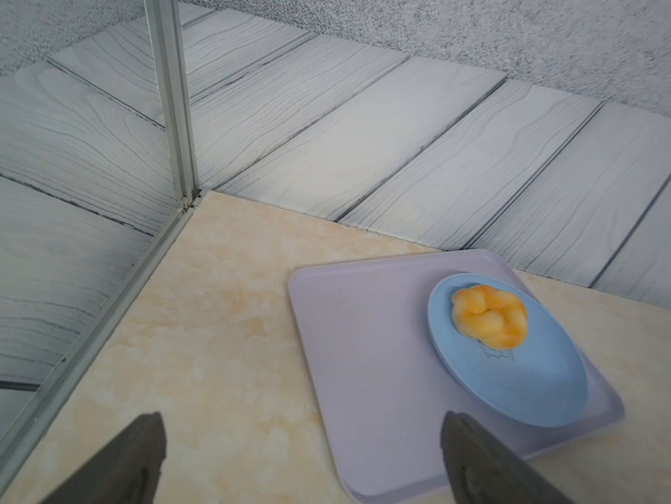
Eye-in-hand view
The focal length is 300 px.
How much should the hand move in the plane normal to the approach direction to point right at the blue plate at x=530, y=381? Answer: 0.288 metres right, then 0.211 metres down.
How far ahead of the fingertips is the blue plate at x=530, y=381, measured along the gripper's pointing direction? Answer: 0.192 metres.
